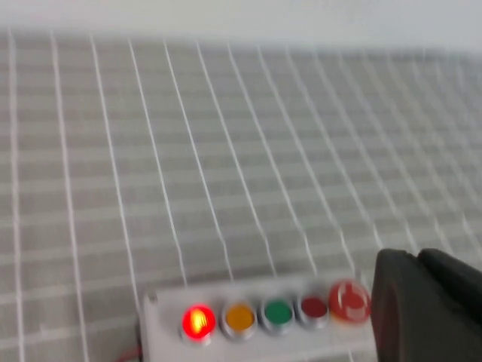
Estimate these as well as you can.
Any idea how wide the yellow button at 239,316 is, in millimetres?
23 millimetres
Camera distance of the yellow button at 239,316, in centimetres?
35.6 centimetres
